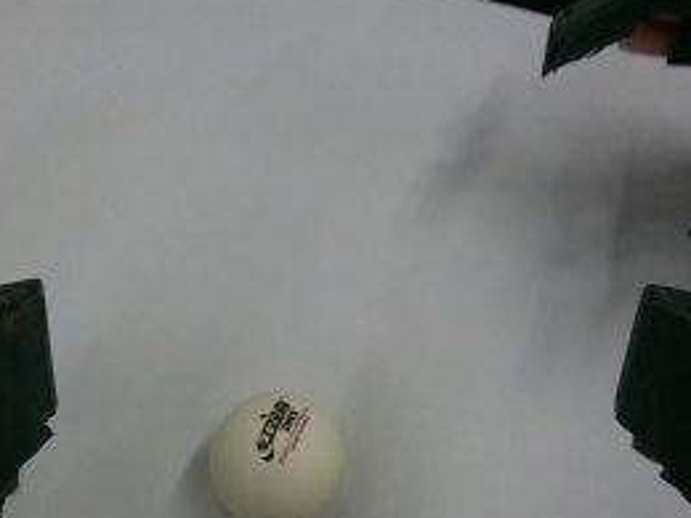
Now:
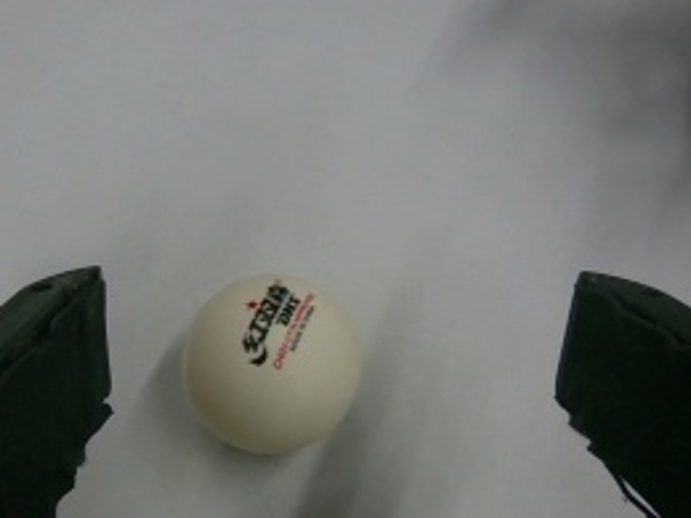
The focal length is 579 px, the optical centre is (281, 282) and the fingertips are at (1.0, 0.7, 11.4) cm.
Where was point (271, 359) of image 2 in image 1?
[277, 457]
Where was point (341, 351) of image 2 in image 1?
[331, 452]
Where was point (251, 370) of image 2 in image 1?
[261, 465]
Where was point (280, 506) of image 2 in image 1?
out of view
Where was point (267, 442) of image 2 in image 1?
out of view
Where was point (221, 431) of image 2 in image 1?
[238, 512]
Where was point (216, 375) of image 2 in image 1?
[235, 469]
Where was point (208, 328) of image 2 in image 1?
[230, 433]
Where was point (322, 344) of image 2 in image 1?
[316, 445]
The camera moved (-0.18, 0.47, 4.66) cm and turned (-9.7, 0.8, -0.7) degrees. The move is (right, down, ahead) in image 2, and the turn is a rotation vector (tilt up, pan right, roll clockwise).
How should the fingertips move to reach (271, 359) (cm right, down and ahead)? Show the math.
Match in image 1: (277, 457)
Lens distortion: small
Without the rotation = (277, 457) rotated by (9.7, -0.8, 0.7) degrees = (268, 354)
Parallax in y = 354 - 359 = -5 px, too small to triangulate
Estimated depth ≈ 11.4 cm
Right of the camera = (x - centre x) × depth / focal length = (271 - 281) × 11.4 / 579 = -0.2 cm
Down from the camera = (y - centre y) × depth / focal length = (359 - 282) × 11.4 / 579 = 1.5 cm
Offset = (right, down, depth) - fingertips = (-0.2, 1.5, 11.4) - (1.0, 0.7, 11.4) = (-1.2, 0.8, 0.0) cm
Between the fingers? yes
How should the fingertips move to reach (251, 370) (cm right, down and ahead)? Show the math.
Match in image 1: (261, 465)
Lens distortion: small
Without the rotation = (261, 465) rotated by (9.7, -0.8, 0.7) degrees = (252, 362)
Parallax in y = 362 - 370 = -8 px, too small to triangulate
Estimated depth ≈ 11.4 cm
Right of the camera = (x - centre x) × depth / focal length = (251 - 281) × 11.4 / 579 = -0.6 cm
Down from the camera = (y - centre y) × depth / focal length = (370 - 282) × 11.4 / 579 = 1.7 cm
Offset = (right, down, depth) - fingertips = (-0.6, 1.7, 11.4) - (1.0, 0.7, 11.4) = (-1.6, 1.0, 0.0) cm
Between the fingers? yes
